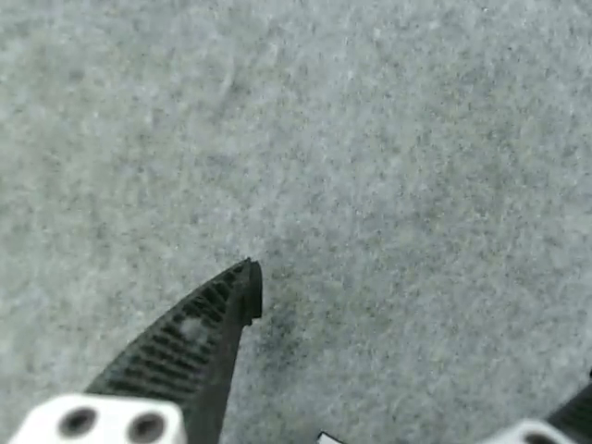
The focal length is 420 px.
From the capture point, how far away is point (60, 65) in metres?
0.134

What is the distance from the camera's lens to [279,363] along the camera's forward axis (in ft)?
0.458

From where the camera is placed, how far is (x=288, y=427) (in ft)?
0.456

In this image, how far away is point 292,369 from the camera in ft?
0.459

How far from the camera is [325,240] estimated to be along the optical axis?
0.142m

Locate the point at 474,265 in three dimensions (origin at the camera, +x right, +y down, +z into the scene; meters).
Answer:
(0.065, 0.017, 0.150)

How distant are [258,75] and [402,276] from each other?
0.277 feet

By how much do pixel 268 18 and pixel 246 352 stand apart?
4.42 inches

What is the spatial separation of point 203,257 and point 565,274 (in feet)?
0.431

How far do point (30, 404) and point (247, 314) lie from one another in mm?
73

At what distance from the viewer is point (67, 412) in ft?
0.248

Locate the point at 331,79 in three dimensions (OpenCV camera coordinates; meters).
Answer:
(0.014, -0.048, 0.145)

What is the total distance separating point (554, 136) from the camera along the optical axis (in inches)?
6.14

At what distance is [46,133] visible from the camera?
0.132m

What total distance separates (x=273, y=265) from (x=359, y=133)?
0.054m

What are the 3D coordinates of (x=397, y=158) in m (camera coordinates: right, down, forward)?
(0.037, -0.021, 0.146)

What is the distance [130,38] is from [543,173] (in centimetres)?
15.1

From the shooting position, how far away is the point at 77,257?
0.433 feet
